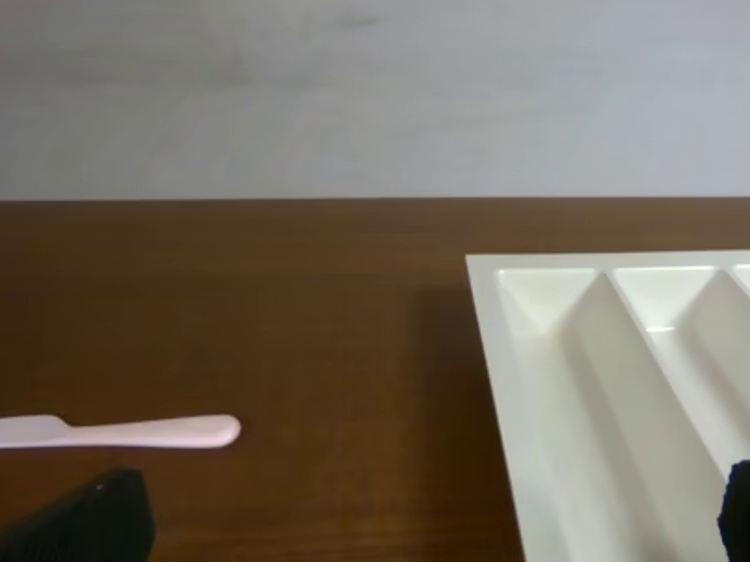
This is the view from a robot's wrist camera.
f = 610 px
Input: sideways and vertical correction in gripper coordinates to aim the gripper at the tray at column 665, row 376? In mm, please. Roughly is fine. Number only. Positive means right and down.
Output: 117, 111
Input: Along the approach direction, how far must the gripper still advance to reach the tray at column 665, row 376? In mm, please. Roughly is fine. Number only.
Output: 191
